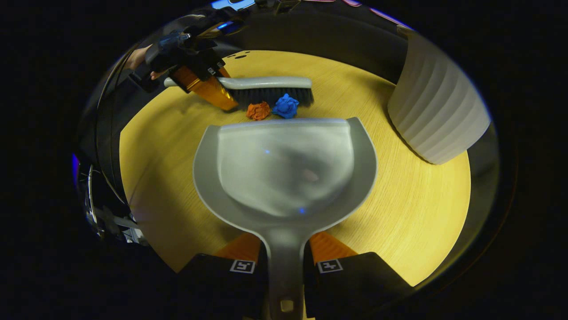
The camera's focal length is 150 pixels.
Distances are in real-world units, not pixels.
Q: Find the distance between pixel <258, 118> and pixel <266, 181>.
A: The distance from pixel <258, 118> to pixel <266, 181> is 4.3 inches.
Q: From where this photo was taken, how far away is pixel <247, 146>?
A: From where the picture was taken, pixel <247, 146> is about 6.5 inches away.
Q: Does the camera see pixel <258, 118> from a shorter distance than pixel <318, 234>? True or false?
A: false
Q: quick q: pixel <384, 110> under 5 inches from the cam? True or false?
A: false
Q: How much distance separates the camera from pixel <185, 105>?
A: The range from the camera to pixel <185, 105> is 10.1 inches.
Q: Is pixel <366, 178> more remote from the camera than pixel <266, 181>? True or false?
A: false
